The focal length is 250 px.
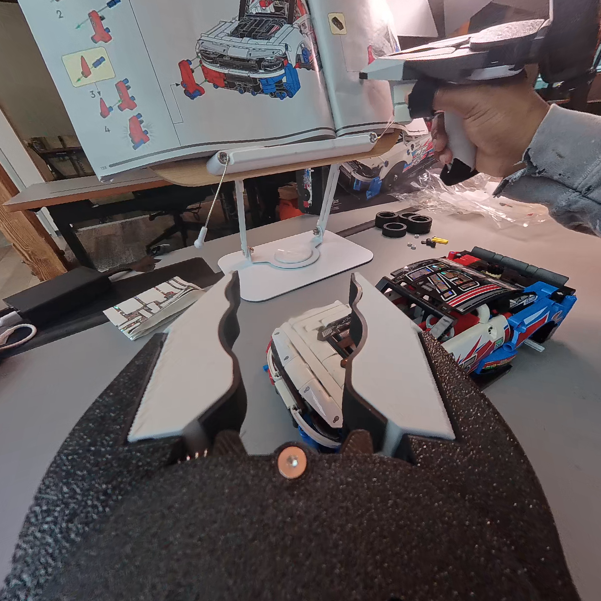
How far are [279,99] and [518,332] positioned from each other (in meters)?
0.315

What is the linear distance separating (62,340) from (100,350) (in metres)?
0.062

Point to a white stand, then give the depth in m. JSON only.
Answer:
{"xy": [341, 260], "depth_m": 0.401}

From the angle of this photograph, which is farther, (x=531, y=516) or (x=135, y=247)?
(x=135, y=247)

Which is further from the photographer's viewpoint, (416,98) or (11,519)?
(416,98)

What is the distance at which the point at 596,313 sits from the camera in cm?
26.6

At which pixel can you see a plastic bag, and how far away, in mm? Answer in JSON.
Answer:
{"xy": [455, 195], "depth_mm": 522}

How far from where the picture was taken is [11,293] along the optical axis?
181.1 cm

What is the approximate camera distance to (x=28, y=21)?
20.6 centimetres

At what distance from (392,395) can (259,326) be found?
234 millimetres

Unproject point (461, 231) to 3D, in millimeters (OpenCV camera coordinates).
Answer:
(297, -126, 463)

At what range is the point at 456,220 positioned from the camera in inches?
19.96

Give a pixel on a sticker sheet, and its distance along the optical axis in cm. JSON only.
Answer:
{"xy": [152, 305], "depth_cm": 32.1}

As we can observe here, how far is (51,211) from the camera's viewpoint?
1298 mm

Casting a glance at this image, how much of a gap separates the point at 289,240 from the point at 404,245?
206 mm

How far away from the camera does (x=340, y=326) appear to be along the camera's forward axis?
0.680ft

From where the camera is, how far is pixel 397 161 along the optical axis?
1.907ft

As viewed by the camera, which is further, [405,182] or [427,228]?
[405,182]

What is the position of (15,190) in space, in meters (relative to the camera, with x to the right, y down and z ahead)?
(-1.948, -0.750, 1.723)

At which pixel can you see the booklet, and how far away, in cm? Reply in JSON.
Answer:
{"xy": [227, 81], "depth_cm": 24.8}

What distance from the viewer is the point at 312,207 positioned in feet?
1.972

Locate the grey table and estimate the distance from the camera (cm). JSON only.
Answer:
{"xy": [97, 374], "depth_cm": 25.0}
